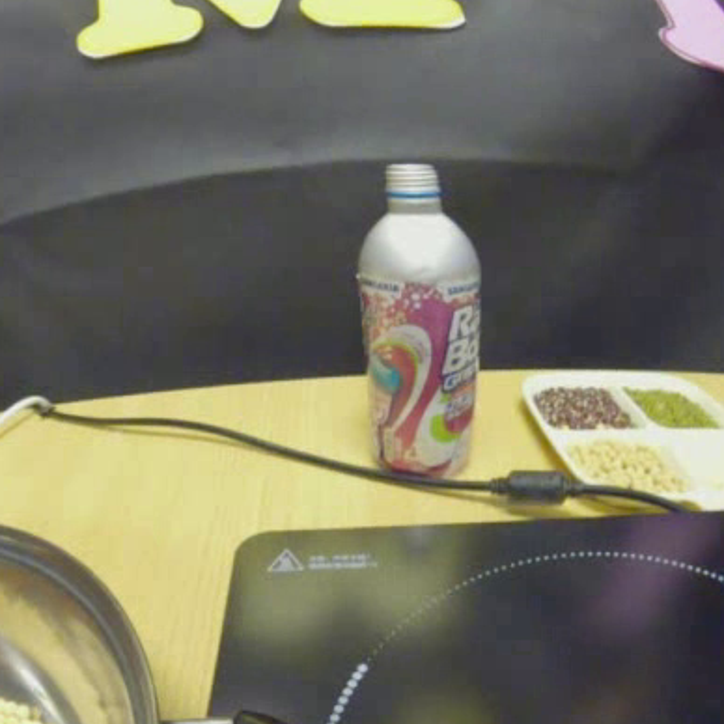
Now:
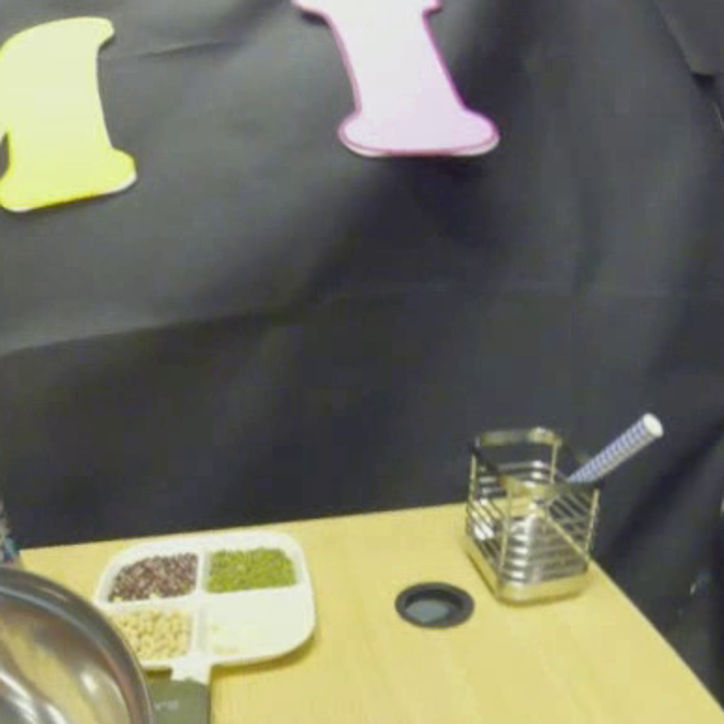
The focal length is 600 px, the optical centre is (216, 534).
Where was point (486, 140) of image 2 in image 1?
out of view
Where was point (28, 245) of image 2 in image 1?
[340, 62]
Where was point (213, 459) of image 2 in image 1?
[546, 307]
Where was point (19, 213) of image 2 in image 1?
[331, 28]
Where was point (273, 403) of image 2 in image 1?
[607, 258]
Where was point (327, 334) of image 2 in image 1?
[655, 201]
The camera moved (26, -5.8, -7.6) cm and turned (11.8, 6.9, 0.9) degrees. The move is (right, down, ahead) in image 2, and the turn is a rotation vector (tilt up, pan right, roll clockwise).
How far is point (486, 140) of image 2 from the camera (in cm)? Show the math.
In image 1: out of view, so can't triangulate
Estimated depth ~ 43.1 cm
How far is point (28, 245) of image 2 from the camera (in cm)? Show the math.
In image 1: (340, 62)
Lens distortion: too large to triangulate
Estimated depth ~ 53.3 cm
